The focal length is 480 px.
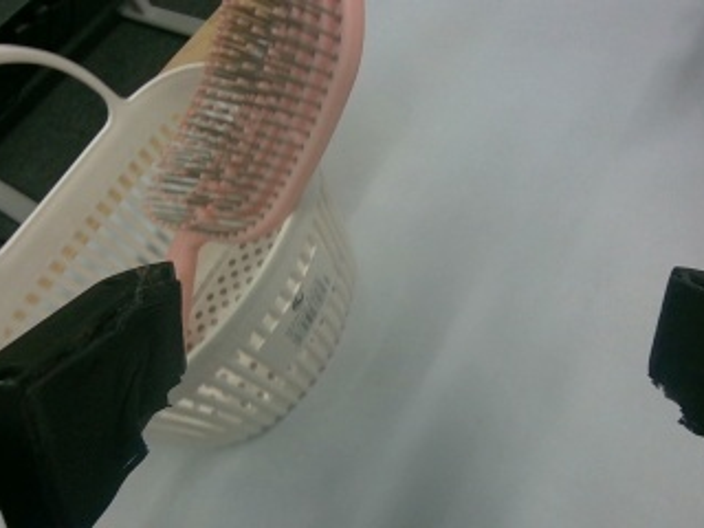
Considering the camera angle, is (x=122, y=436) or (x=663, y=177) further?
(x=663, y=177)

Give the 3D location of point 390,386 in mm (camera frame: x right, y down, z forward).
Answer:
(19, 60, 233)

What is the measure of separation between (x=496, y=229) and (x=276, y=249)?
14.2cm

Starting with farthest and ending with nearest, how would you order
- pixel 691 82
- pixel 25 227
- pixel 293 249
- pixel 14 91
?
1. pixel 14 91
2. pixel 691 82
3. pixel 25 227
4. pixel 293 249

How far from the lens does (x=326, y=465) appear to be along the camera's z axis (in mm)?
223

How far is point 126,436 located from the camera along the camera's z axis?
71 mm

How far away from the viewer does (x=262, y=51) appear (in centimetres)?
16.1

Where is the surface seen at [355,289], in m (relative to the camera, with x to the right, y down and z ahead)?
(0.002, 0.014, 0.263)

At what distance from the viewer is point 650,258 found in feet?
0.75

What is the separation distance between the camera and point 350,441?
22.5 cm

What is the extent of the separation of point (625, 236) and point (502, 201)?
0.213 feet

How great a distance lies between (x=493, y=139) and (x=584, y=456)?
0.592 ft

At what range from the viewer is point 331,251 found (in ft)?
0.68

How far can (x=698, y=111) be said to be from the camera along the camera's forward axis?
0.26 m

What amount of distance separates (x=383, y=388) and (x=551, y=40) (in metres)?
0.25

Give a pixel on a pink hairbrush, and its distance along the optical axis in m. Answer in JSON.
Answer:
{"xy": [260, 122], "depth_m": 0.162}

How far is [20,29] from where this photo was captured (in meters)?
1.78

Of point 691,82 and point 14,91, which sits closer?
point 691,82
